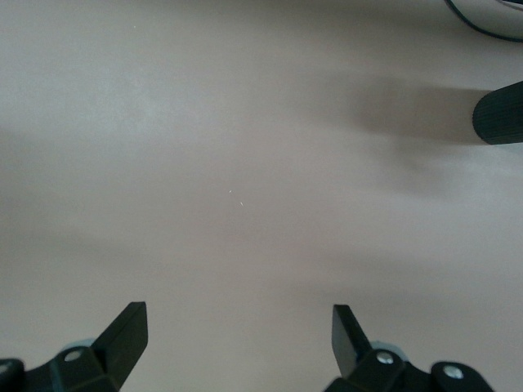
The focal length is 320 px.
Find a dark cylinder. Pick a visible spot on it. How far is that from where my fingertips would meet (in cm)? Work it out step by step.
Where the fingertips would meet: at (242, 312), depth ≈ 16.4 cm
Dark cylinder: at (498, 112), depth ≈ 47.9 cm
Forward = object depth - fingertip depth = 47.9 - 16.4 = 31.5 cm
Right of the fingertips ≈ 37.1 cm
Down from the fingertips ≈ -19.0 cm
Straight-line distance = √(forward² + right² + down²) = √(31.5² + 37.1² + (-19.0)²) = 52.2 cm
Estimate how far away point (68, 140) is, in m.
0.56
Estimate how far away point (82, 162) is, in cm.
56.6
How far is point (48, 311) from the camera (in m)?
0.59
